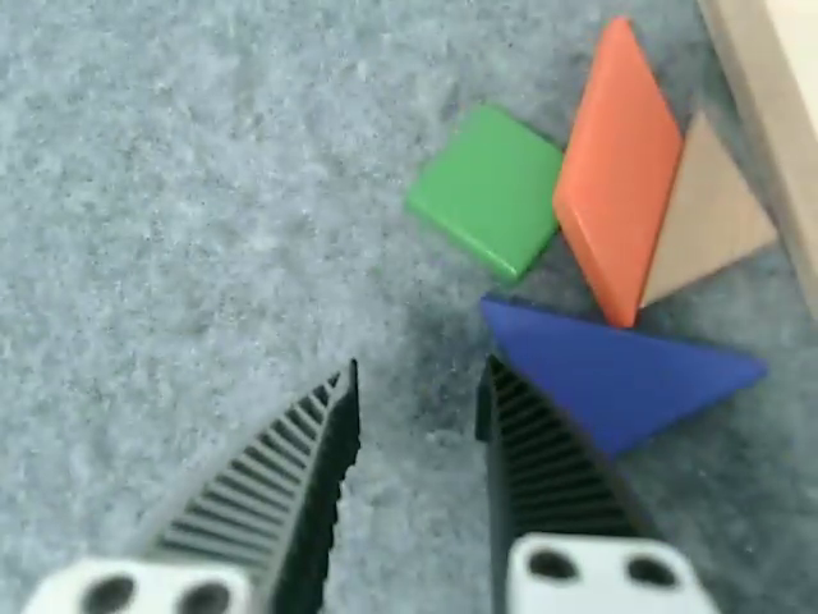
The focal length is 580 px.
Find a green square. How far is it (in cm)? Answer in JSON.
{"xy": [492, 192], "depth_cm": 13.2}
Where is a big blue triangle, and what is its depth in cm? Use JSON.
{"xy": [614, 376], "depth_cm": 12.2}
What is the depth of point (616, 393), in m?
0.121
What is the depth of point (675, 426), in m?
0.128
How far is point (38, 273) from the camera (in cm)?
17.3
